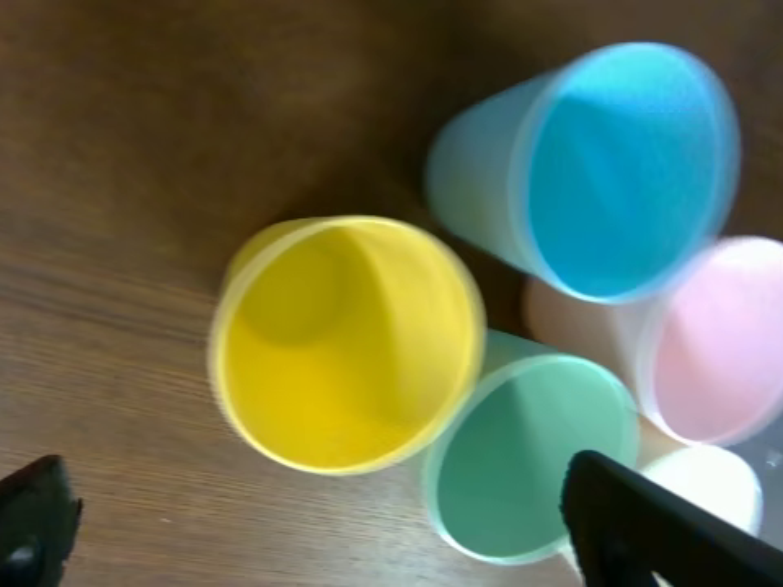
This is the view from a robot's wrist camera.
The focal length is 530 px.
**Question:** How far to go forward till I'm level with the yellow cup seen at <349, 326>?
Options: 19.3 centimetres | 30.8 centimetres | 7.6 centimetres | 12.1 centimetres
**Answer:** 12.1 centimetres

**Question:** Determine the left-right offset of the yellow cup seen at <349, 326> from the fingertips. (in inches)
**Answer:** Right by 0.4 inches.

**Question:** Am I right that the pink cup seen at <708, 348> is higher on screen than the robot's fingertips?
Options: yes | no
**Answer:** yes

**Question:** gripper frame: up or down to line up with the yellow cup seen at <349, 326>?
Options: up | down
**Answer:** down

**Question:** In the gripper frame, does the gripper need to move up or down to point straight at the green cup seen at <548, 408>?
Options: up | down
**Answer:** down

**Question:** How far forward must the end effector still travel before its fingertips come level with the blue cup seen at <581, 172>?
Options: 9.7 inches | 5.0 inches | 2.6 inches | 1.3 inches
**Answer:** 5.0 inches

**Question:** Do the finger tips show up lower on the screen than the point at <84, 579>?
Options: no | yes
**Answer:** no

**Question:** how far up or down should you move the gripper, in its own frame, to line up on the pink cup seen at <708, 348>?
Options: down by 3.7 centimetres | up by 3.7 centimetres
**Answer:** down by 3.7 centimetres

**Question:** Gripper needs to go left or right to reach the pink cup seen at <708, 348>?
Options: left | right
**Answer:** right

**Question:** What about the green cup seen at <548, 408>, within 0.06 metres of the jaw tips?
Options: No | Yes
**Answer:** No

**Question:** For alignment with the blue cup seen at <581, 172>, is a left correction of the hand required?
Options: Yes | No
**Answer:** No

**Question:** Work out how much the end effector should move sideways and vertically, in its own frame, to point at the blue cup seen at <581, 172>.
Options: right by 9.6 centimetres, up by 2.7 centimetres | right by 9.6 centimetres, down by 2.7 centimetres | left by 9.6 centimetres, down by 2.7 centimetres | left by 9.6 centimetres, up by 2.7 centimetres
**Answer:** right by 9.6 centimetres, up by 2.7 centimetres

